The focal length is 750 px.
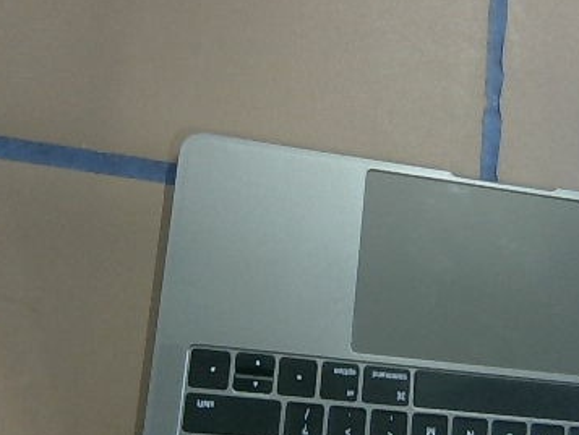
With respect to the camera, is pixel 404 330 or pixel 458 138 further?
pixel 458 138

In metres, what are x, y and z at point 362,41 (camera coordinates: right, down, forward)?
(0.036, -0.085, 0.373)

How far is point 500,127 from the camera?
1.229ft

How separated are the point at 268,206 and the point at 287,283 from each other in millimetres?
35

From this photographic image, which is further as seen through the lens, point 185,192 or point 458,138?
point 458,138

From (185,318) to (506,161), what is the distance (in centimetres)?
17.4

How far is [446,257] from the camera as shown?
34.8 cm

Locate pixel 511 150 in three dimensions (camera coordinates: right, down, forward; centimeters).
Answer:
(11.1, -3.4, 37.3)

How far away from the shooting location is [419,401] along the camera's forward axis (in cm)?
33.1

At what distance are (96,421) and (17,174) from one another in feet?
0.366

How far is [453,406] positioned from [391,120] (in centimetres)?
13.9

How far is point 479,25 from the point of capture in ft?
1.261

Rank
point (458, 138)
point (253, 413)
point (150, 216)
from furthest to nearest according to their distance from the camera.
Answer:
1. point (458, 138)
2. point (150, 216)
3. point (253, 413)

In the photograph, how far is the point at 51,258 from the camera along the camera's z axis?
1.088 ft

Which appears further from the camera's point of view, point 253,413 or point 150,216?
point 150,216

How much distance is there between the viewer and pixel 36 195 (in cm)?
33.7

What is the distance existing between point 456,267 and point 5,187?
7.98 inches

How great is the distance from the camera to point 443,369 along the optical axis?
33.6 centimetres

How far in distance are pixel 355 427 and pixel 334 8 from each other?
0.199 meters

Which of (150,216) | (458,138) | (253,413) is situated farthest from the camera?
(458,138)

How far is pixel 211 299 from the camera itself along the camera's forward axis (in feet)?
1.079

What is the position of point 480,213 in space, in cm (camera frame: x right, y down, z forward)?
(9.1, -0.2, 35.5)

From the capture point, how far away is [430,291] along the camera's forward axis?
1.127 feet
